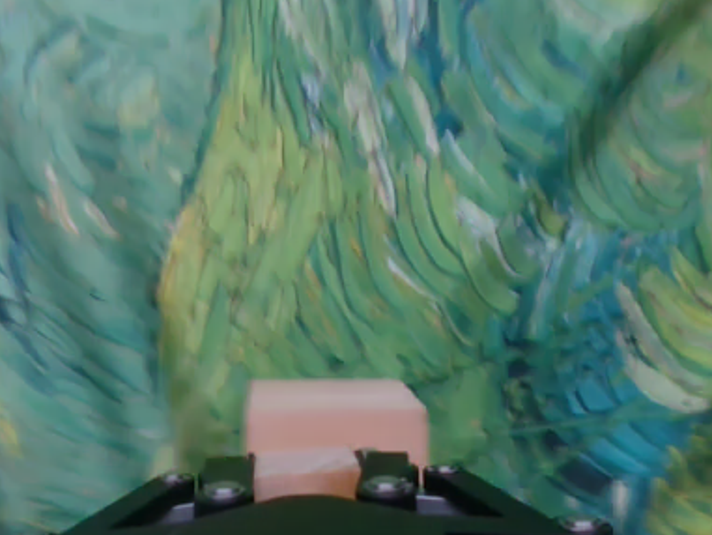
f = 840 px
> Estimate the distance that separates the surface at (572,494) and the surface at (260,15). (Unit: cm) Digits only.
23.1
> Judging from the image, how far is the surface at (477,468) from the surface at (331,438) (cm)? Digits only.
9.0
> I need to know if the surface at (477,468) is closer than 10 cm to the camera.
no
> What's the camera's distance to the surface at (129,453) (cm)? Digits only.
33.1
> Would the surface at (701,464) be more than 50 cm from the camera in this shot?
no
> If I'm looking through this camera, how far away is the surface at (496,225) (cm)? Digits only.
34.5
